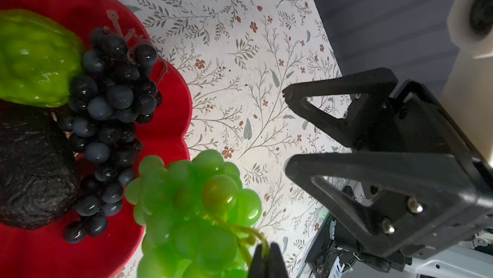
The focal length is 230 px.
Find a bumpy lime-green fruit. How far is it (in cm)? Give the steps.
Position in the image: (22, 55)
Edges: (5, 100), (37, 14)
Span in the image = sqrt((37 - 5)^2 + (100 - 14)^2) = 92 px
Physical span: about 6.4 cm
Depth = focal length * physical span / span in the image = 230 * 6.4 / 92 = 16.0 cm
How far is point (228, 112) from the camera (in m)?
0.351
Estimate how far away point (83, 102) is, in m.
0.185
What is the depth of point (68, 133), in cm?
19.7
